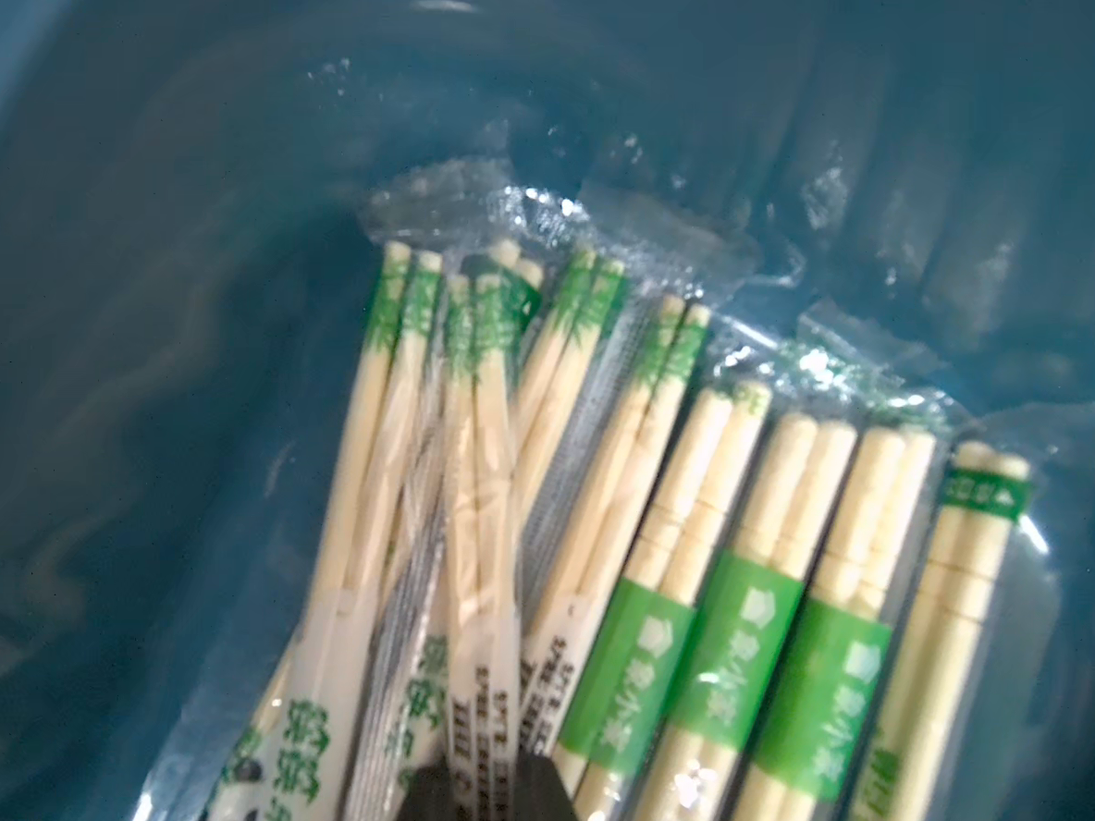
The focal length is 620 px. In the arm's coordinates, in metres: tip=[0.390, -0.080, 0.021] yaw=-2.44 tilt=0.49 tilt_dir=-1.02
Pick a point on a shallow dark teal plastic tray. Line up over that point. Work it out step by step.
Shallow dark teal plastic tray: pixel (1051, 125)
Going straight down, the gripper lands at: (485, 785)
Offset right in the picture ≈ 0.050 m
Offset up in the picture ≈ 0.076 m
Picture right, in the arm's axes = (cos(yaw), sin(yaw)) = (cos(-2.44), sin(-2.44)) = (-0.764, -0.645)
Picture up, in the arm's axes = (-sin(yaw), cos(yaw)) = (0.645, -0.764)
Move = offset right × picture right + offset up × picture up = 0.050 × (-0.764, -0.645) + 0.076 × (0.645, -0.764) = (0.011, -0.090) m
Target = tip + move = (0.390, -0.080) + (0.011, -0.090) = (0.401, -0.170) m
Distance to move = √(0.011² + (-0.090)²) = 0.091 m
Lined up before moving (within 0.02 m)? 0.091 ≥ 0.02, so no
